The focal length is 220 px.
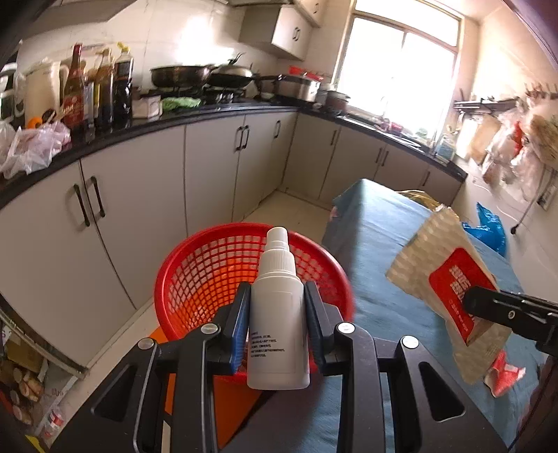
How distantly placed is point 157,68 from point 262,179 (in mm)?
1015

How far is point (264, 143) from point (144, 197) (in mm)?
851

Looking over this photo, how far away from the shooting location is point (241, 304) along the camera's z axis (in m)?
0.097

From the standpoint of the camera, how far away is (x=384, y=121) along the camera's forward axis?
5.213 feet

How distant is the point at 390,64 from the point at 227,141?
1.865 m

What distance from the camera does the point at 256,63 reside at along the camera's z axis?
1479 mm

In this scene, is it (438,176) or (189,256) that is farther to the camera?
(438,176)

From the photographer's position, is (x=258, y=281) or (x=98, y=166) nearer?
(x=258, y=281)

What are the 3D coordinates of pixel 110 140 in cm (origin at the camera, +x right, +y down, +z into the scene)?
(-43.3, -23.6, 38.8)

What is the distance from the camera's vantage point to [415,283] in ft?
0.407

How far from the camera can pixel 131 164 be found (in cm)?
49.5

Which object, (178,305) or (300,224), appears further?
(300,224)

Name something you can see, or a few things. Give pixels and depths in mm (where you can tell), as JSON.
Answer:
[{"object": "blue tablecloth", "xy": [383, 244], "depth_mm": 325}, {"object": "white spray bottle", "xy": [277, 313], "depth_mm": 95}, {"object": "red mesh basket", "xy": [206, 272]}]

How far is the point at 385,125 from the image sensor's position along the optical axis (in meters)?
1.592

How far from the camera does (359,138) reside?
1.419 metres

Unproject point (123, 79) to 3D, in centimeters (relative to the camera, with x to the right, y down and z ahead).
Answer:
(-51.0, -50.3, 43.1)

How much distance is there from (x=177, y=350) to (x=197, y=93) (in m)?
1.088

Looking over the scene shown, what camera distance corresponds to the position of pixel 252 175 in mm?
1297
